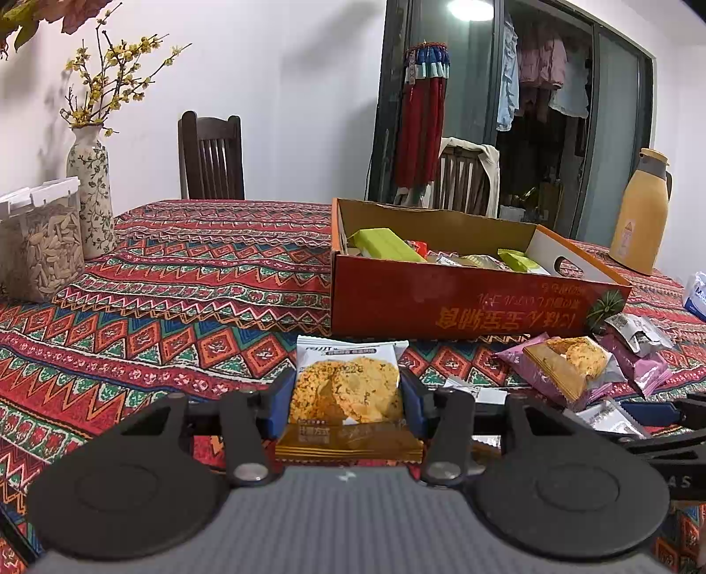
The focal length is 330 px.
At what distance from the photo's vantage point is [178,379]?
0.651 feet

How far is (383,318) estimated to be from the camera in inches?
10.24

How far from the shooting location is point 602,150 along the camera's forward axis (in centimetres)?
176.7

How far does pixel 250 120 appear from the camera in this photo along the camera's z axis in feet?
4.144

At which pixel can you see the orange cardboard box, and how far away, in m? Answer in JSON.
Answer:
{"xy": [463, 305], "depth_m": 0.256}

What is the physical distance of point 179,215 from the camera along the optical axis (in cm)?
57.5

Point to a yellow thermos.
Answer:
[640,221]

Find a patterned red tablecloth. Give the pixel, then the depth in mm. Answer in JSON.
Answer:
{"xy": [177, 287], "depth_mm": 314}

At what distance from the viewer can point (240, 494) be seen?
0.051 metres

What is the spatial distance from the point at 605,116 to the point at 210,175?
104.76 inches

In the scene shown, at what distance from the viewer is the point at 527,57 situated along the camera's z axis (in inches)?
81.90

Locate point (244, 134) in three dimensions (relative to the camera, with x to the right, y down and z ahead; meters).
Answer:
(-0.438, -0.675, 1.224)

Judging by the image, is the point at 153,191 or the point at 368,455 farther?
the point at 153,191

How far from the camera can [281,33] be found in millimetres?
1383

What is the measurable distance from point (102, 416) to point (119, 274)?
23.6 centimetres

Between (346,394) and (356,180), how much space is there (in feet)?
6.309

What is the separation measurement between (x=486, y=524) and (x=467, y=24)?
2.480m

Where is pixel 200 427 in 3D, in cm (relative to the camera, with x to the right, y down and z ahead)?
(-4.6, 4.1, 8.9)

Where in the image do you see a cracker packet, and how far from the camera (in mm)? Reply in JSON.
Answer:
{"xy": [347, 393], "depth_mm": 134}

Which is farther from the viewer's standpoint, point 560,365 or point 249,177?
point 249,177

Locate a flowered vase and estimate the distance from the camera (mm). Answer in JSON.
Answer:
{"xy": [91, 194], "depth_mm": 330}

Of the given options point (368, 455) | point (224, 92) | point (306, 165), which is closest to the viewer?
point (368, 455)
